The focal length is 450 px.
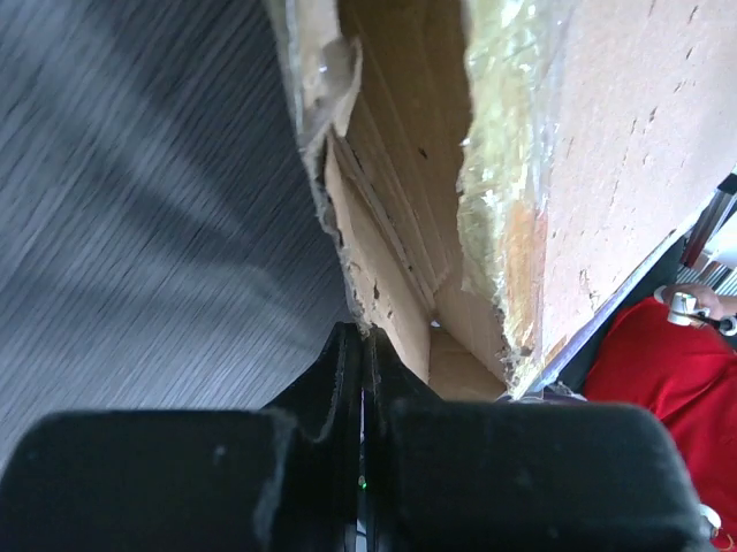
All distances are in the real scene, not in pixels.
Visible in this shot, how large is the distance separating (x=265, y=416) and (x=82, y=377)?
115 millimetres

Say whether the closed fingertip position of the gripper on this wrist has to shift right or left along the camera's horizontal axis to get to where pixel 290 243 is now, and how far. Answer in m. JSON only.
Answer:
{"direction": "left", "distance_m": 0.022}

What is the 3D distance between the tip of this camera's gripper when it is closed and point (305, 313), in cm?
3.3

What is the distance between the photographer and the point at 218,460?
0.104 feet

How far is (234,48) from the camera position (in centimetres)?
9.6

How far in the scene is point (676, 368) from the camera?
3.079 feet

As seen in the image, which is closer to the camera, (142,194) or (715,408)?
(142,194)

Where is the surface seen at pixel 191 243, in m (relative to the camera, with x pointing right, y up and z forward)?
(-0.047, 0.009, 0.120)

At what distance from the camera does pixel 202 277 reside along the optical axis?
12.9cm

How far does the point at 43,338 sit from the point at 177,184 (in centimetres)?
5.0

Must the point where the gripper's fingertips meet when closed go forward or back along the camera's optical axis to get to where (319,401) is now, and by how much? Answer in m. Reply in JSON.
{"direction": "back", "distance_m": 0.066}

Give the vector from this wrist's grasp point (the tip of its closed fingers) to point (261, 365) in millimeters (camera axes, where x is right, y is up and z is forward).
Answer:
(-39, -16, 27)

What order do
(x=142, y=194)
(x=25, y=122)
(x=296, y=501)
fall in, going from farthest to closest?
(x=142, y=194), (x=25, y=122), (x=296, y=501)

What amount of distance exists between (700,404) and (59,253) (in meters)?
1.12

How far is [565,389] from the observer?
0.88 metres

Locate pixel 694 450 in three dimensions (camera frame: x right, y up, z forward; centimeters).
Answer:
(63.7, -33.6, 87.5)

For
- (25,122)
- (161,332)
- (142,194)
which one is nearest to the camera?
(25,122)

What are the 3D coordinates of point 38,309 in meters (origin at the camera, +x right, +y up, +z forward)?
(-0.076, -0.007, 0.103)

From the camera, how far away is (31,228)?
0.299ft

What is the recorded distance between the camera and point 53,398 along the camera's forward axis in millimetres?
120

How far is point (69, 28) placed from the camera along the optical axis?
76mm

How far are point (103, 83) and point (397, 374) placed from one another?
0.269 feet

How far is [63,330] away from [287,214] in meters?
0.07

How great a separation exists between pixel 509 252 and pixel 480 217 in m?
0.02

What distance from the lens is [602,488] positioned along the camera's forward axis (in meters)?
0.03

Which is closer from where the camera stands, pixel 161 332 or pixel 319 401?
pixel 319 401
